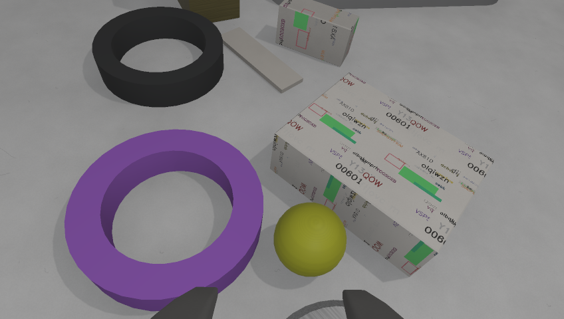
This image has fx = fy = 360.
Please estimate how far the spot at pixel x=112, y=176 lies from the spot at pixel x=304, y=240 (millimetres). approx. 123 mm
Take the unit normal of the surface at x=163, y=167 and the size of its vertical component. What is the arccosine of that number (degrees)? approx. 90 degrees
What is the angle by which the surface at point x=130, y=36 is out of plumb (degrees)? approx. 0 degrees
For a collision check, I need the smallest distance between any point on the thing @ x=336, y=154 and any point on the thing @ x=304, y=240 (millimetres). approx. 11 mm
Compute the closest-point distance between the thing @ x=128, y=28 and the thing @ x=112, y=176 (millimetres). approx. 45 mm
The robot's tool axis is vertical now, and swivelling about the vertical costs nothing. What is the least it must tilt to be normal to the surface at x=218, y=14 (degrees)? approx. 90 degrees
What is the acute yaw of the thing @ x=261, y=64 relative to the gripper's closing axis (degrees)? approx. 47 degrees
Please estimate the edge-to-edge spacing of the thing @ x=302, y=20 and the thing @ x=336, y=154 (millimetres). approx. 57 mm
